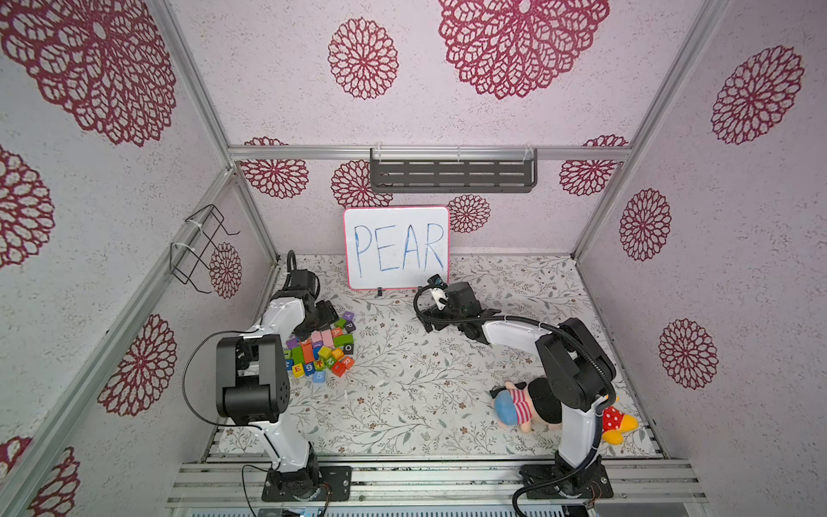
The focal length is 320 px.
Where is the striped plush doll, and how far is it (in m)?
(513, 406), 0.807 m
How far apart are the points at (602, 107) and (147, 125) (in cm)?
110.2
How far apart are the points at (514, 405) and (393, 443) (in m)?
0.320
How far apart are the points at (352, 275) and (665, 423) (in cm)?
99.6
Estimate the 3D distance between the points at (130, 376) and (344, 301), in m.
0.583
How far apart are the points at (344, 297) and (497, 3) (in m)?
0.885
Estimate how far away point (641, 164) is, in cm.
94.7
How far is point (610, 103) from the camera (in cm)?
86.0
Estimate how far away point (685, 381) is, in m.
0.803
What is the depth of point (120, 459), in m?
0.622
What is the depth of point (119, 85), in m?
0.613
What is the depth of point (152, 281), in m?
0.671
